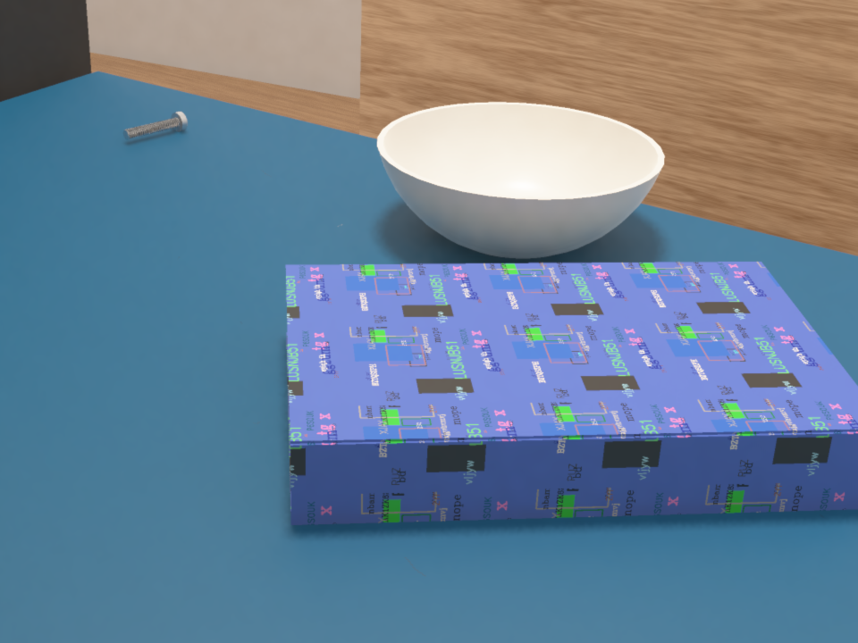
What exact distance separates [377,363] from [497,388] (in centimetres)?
4.5

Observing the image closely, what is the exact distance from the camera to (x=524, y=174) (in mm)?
721

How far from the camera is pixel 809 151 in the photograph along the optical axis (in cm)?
101.2

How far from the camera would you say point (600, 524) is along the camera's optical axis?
46.2 centimetres

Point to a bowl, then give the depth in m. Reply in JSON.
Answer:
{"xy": [518, 167], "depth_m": 0.723}

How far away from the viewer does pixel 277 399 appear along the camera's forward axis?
0.529 meters

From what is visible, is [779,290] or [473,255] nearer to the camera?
[779,290]

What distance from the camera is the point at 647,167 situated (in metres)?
0.672

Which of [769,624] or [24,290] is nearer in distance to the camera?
[769,624]

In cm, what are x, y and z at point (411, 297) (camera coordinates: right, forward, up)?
(-0.7, 54.0, 0.9)

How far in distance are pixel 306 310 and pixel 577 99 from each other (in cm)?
61.8

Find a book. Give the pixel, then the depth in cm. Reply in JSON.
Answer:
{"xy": [559, 393], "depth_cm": 47.6}

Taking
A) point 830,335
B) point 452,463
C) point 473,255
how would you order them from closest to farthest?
1. point 452,463
2. point 830,335
3. point 473,255

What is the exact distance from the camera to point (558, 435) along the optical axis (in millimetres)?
451

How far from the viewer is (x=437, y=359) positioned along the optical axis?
0.495 meters

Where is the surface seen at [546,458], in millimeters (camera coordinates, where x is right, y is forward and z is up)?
(39, 454, -45)

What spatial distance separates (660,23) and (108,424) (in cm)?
65.9

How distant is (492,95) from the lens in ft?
3.728

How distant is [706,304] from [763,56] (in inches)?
20.17
